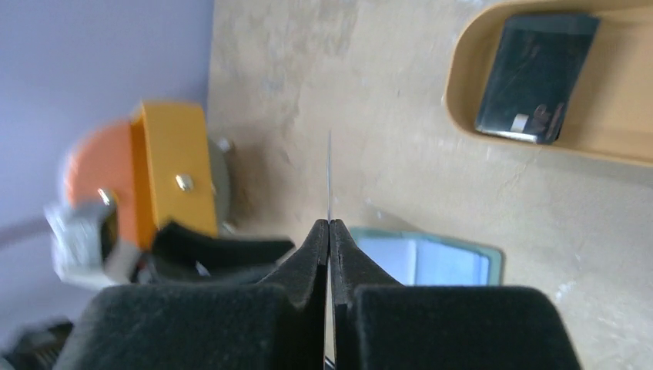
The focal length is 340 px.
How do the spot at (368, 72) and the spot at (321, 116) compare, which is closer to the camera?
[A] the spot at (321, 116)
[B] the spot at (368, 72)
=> B
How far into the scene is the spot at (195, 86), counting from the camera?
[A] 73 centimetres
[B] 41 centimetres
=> A
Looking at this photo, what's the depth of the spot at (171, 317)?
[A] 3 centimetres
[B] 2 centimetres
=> A
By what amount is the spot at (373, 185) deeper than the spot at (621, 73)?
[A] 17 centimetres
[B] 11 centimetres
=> A
